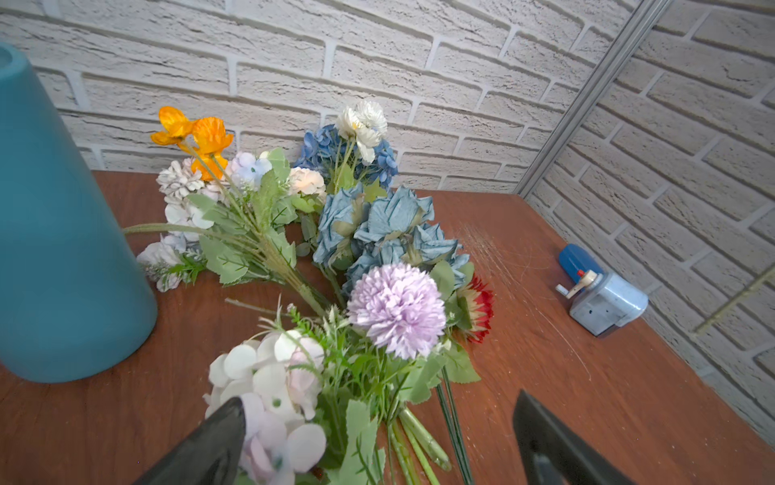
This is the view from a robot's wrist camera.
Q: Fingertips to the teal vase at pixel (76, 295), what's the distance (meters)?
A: 0.229 meters
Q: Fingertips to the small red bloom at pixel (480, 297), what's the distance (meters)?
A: 0.272 meters
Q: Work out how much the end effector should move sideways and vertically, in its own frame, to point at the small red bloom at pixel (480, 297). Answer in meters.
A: 0.123 meters right, 0.113 meters down
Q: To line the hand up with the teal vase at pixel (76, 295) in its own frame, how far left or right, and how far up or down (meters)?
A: 0.209 meters left, 0.022 meters down
